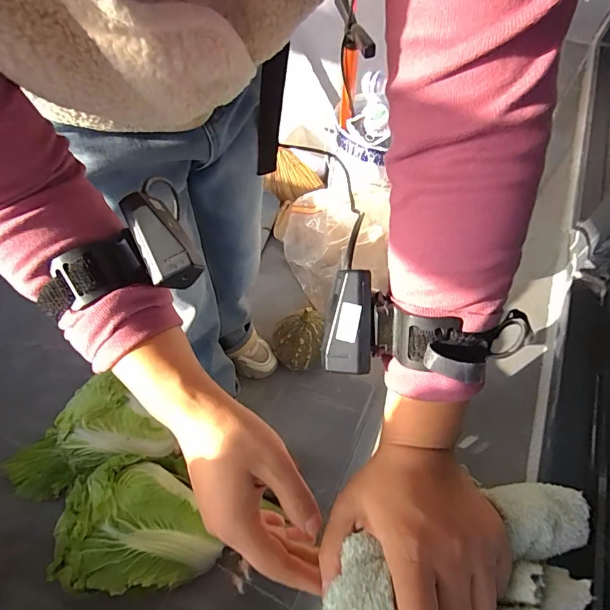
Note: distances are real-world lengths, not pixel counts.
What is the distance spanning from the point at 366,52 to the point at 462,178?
0.845 metres

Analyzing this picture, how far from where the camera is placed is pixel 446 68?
0.606 ft

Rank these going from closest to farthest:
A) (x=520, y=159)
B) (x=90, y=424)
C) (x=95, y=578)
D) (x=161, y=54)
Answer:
(x=161, y=54) < (x=520, y=159) < (x=95, y=578) < (x=90, y=424)

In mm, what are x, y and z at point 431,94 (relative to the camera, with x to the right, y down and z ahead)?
(61, -102, 201)

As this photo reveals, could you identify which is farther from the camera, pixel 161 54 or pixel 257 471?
pixel 257 471

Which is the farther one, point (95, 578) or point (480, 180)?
point (95, 578)

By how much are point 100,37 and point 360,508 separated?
0.281 meters

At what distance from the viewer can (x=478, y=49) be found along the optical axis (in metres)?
0.177

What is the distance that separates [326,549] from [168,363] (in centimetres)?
15.0

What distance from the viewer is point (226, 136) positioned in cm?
51.7

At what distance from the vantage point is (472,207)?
0.218m

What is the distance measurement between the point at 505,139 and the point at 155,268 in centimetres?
21.6

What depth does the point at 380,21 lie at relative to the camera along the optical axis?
105.8cm

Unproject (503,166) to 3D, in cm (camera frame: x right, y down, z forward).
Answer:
(9.9, -6.9, 20.8)

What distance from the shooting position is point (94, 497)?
0.756 metres

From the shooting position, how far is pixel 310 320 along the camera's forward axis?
3.305 ft

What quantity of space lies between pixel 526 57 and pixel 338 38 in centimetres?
132.6

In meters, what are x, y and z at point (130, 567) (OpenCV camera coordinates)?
(-0.298, 0.448, 0.711)

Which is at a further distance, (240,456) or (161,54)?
(240,456)

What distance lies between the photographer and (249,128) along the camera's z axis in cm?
57.8

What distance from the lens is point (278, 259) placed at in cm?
136.3

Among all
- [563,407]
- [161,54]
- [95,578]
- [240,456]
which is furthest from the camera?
[95,578]

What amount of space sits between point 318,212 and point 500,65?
113.5 cm
